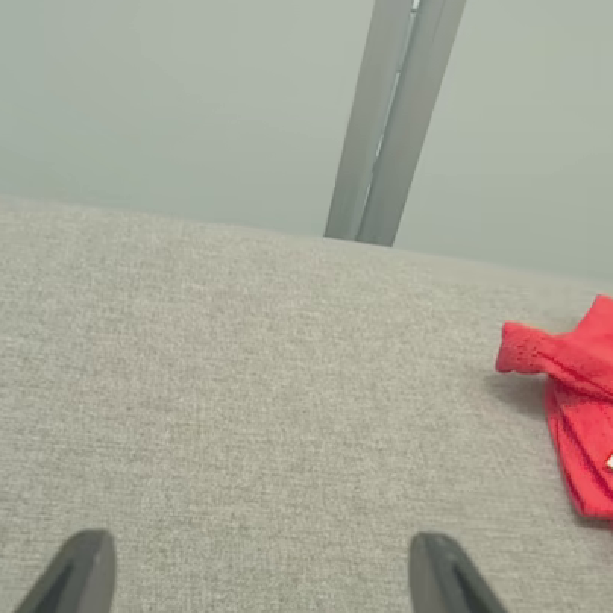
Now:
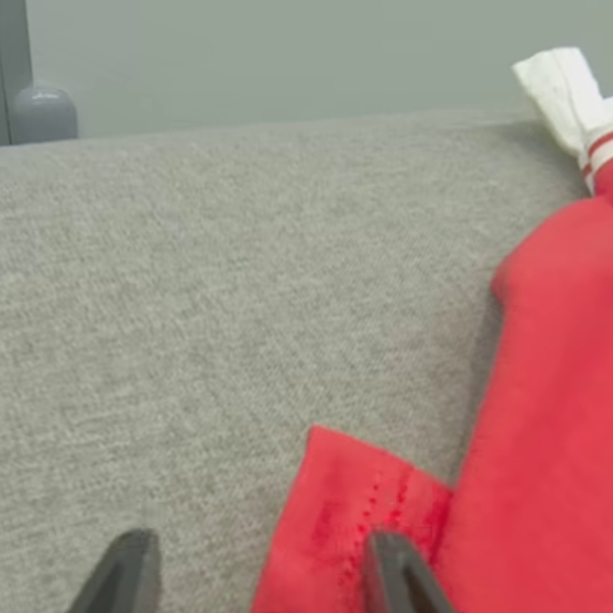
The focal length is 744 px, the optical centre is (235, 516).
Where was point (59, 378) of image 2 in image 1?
[476, 298]
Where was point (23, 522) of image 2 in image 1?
[469, 322]
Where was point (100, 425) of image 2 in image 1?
[492, 310]
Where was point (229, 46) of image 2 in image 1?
[517, 253]
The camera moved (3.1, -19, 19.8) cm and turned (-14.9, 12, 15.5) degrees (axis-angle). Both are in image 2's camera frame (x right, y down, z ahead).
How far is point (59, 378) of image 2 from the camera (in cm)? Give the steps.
Match in image 1: (476, 298)
Lens distortion: small
Without the rotation = (476, 298) rotated by (14.9, -12, -15.5) degrees = (234, 37)
Parallax in y = 37 - 378 = -341 px
Pixels from centre = 37 - 516 = -479 px
Depth = (focal length * move down - pixels from centre * move ahead) / parallax = (744 * (-19) - (-479) * 19.8) / (-341) = (-14136 - (-9484.2)) / (-341) = -4651.8 / (-341) = 13.6 cm
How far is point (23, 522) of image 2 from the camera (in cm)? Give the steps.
Match in image 1: (469, 322)
Lens distortion: small
Without the rotation = (469, 322) rotated by (14.9, -12, -15.5) degrees = (233, 67)
Parallax in y = 67 - 522 = -455 px
Pixels from centre = 67 - 516 = -449 px
Depth = (focal length * move down - pixels from centre * move ahead) / parallax = (744 * (-19) - (-449) * 19.8) / (-455) = (-14136 - (-8890.2)) / (-455) = -5245.8 / (-455) = 11.5 cm
